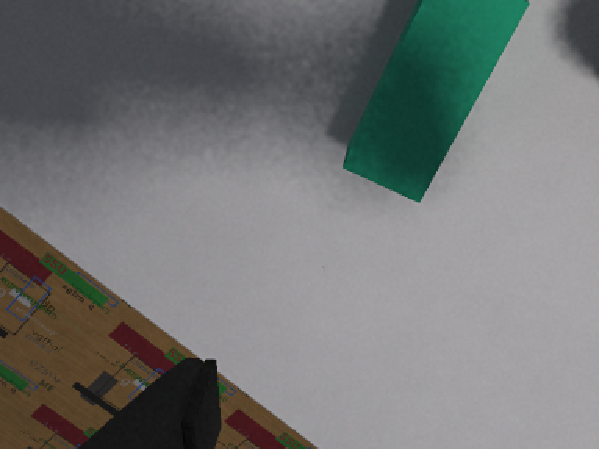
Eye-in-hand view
The distance between the lens and point column 49, row 3 is 25.1 cm.
The camera's distance to point column 186, row 154 comes out to 26.7 cm.
The z-distance from the camera to the block at column 434, row 77 is 21.9 cm.
From the viewpoint of this photo, point column 390, row 402 is 30.2 cm away.
